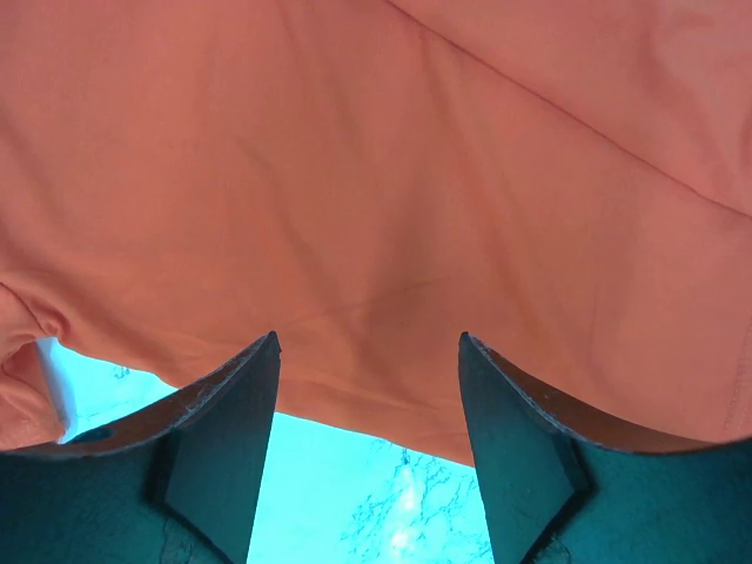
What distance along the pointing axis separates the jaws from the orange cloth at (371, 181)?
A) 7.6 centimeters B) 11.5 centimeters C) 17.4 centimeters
B
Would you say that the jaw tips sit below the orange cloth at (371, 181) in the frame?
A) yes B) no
A
